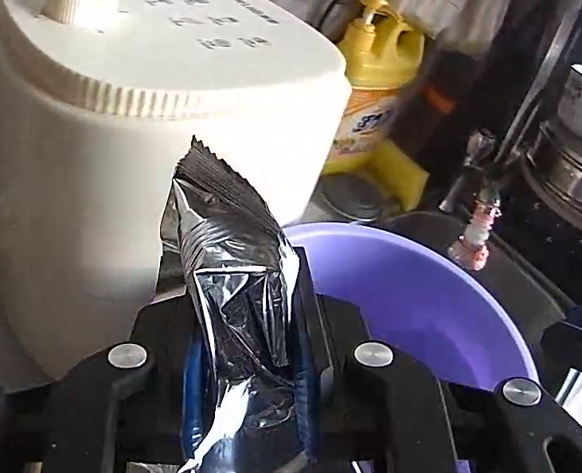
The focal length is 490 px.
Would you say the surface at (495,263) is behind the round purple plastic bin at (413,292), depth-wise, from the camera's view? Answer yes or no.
Yes.
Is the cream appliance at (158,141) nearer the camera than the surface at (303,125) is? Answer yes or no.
Yes.
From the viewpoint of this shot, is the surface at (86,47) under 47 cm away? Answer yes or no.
Yes.
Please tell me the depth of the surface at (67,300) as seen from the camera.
24.7 cm.
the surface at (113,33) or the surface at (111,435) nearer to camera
The surface at (111,435).
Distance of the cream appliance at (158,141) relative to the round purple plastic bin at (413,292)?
20.4 cm.
